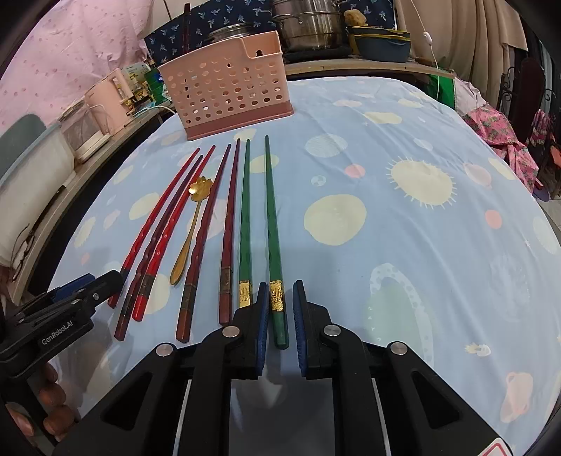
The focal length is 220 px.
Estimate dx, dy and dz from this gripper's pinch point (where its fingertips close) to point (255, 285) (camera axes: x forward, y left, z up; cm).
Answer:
(0.3, 1.8, 0.6)

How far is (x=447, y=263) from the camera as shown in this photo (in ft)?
0.363

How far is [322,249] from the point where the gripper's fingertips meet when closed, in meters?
0.039

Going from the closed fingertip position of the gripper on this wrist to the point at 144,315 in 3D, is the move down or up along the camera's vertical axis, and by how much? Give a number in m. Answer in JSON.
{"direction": "down", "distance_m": 0.023}

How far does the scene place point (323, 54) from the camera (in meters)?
0.618

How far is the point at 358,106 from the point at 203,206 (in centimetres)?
27.3

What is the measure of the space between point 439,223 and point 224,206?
0.578 feet

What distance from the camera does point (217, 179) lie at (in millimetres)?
212

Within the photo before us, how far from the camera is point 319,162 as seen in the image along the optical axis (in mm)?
199

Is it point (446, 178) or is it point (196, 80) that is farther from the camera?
point (196, 80)

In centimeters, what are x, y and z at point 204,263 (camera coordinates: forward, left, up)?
(15.1, 5.7, -2.1)

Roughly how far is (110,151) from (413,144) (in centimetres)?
63.6

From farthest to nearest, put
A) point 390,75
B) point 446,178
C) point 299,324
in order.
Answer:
point 390,75 → point 446,178 → point 299,324

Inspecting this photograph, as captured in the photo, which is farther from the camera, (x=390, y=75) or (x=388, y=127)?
(x=390, y=75)

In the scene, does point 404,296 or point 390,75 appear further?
point 390,75

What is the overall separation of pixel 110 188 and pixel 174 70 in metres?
0.239

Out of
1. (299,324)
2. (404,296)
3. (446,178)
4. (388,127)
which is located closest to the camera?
(299,324)

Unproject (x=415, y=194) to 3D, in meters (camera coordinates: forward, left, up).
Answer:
(0.150, -0.108, 0.033)

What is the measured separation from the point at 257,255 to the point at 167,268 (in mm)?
77

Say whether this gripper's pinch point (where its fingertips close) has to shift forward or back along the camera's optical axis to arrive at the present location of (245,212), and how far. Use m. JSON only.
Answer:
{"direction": "forward", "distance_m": 0.043}

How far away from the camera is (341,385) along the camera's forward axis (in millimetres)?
48

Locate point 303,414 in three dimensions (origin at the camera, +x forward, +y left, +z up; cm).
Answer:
(7.9, -1.1, -8.7)

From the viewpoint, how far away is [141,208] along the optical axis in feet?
0.729

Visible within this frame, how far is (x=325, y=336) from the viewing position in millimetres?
70

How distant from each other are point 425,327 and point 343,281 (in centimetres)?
5.7

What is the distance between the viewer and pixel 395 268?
0.119 m

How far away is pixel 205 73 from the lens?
0.230 metres
